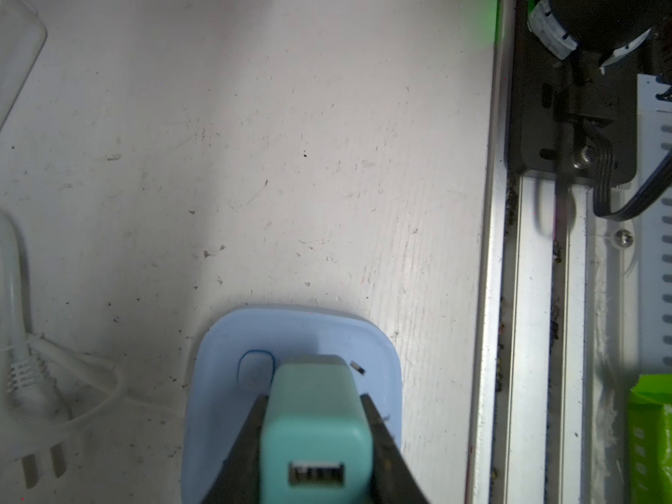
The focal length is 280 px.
<question>Kindly provide the distance between the blue socket block located at <294, 337> and the point at <609, 299>. I need it in metres.</question>
<answer>0.185</answer>
<question>Camera distance of the point at <102, 47>, in metres?</question>
<answer>0.167</answer>
<question>Which is closer to where the photo was taken from, the mint plug located at <315, 418> or the blue socket block located at <294, 337>?</question>
<answer>mint plug</answer>
<question>Does the point at <405, 360> fall at a range of less than 0.3 m from the camera? Write 1 for yes and 0 for no.</question>
<answer>1</answer>
